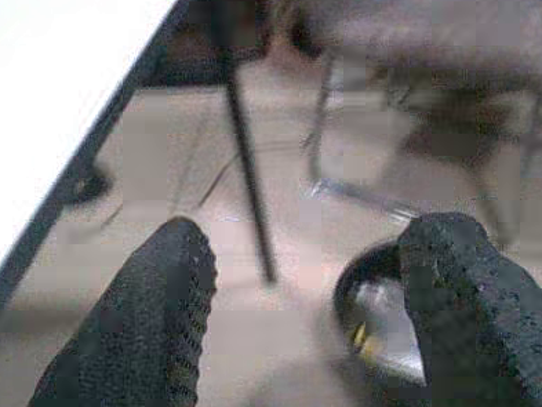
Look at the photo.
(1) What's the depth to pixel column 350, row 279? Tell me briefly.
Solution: The camera is 80.9 cm from pixel column 350, row 279.
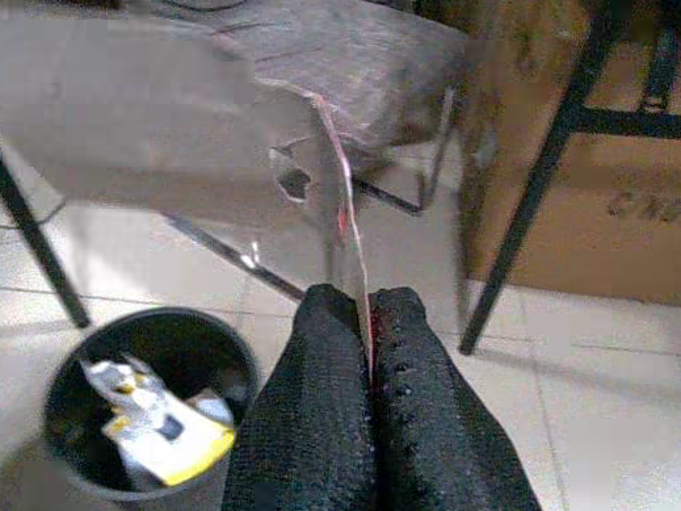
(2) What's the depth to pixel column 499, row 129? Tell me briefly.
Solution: The camera is 95.2 cm from pixel column 499, row 129.
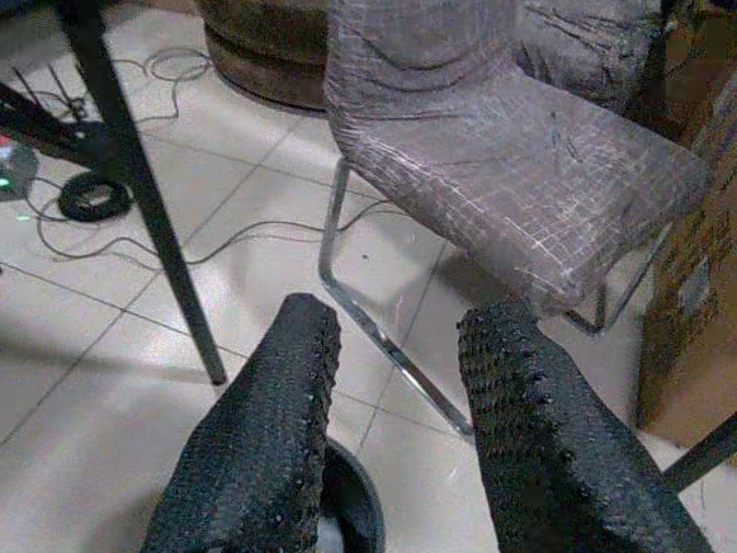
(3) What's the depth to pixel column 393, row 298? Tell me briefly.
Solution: The camera is 104.3 cm from pixel column 393, row 298.
